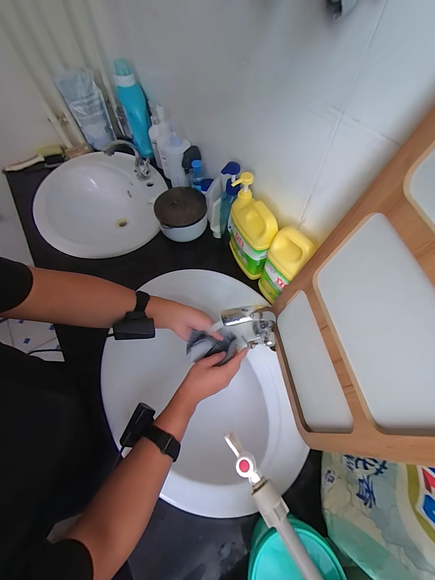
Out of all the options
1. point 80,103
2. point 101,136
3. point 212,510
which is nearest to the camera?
point 212,510

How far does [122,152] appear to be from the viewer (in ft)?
3.235

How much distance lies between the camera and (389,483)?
321 millimetres

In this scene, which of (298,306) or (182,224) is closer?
(298,306)

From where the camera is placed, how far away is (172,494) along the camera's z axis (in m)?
0.448

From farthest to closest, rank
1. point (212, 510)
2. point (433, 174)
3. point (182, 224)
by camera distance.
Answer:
point (182, 224) → point (212, 510) → point (433, 174)

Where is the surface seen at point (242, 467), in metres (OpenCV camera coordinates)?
(0.034, 0.247, 0.327)

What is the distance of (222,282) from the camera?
0.662 meters

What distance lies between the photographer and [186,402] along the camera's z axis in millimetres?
432

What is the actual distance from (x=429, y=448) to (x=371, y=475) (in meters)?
0.150

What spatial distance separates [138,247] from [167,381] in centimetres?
42.9

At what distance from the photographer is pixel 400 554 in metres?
0.259

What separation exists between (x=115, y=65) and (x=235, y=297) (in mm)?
1042

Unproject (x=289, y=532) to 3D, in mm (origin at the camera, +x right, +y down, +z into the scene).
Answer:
(101, 339, 329)

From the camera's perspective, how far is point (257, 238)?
1.749ft

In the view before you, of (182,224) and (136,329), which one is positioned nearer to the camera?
(136,329)

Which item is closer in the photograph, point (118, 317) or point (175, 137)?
point (118, 317)

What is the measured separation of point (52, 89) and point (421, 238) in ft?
4.172

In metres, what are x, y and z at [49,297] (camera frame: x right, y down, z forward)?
(-0.253, 0.011, 0.355)

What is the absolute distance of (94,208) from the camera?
1013 millimetres

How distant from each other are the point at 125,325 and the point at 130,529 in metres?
0.276

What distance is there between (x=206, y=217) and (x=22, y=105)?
0.892m

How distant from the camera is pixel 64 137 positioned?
100.7 cm
